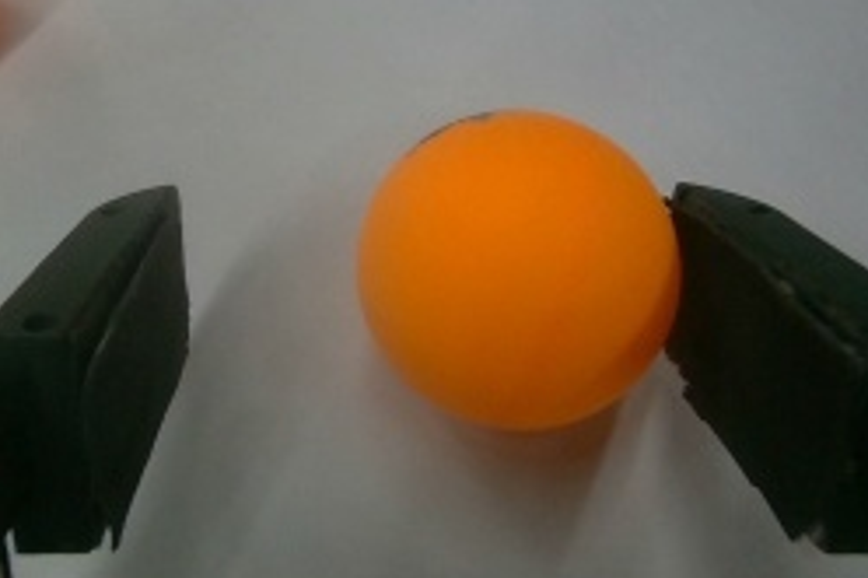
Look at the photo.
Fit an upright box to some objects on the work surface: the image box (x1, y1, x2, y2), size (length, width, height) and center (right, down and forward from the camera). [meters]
orange ball: [357, 112, 679, 431], [0.036, 0.031, 0.039], [0.008, 0.001, 0.100] m

